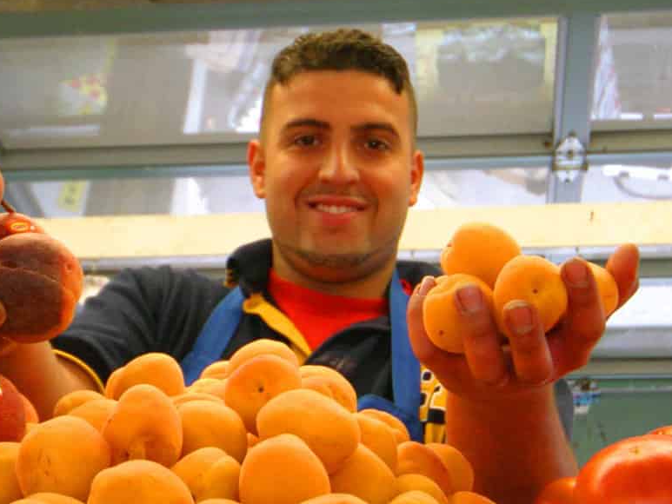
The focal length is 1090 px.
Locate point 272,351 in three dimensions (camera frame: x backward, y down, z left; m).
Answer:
(-1.07, 0.10, 0.06)

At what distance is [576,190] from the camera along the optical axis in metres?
2.99

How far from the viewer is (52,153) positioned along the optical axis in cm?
295

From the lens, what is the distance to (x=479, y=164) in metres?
2.91

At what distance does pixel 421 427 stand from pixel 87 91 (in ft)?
5.09

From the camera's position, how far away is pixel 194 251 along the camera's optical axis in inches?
106

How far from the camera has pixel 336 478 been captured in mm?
909

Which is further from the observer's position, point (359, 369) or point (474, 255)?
point (359, 369)

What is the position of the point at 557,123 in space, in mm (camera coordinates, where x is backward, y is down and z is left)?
(-2748, -323, -555)

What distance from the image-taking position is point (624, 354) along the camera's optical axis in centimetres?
362

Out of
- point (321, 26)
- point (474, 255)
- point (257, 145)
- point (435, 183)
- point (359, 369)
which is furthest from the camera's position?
point (435, 183)

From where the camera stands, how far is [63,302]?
3.35 feet

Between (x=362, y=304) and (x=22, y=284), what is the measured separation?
2.85 feet

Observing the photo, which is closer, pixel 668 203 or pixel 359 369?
pixel 359 369

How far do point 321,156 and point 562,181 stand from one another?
138 centimetres

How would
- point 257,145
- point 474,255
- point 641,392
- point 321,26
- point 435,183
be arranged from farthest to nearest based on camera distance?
point 641,392 > point 435,183 > point 321,26 > point 257,145 > point 474,255

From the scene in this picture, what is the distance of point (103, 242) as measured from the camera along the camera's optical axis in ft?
8.79

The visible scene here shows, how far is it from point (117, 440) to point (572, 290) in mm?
406

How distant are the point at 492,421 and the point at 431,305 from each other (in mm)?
173

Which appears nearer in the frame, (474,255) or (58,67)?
(474,255)

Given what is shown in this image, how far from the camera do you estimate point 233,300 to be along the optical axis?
1.78 meters

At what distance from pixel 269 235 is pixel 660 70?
101cm

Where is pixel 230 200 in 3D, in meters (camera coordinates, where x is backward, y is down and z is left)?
(-3.33, -0.16, 0.32)
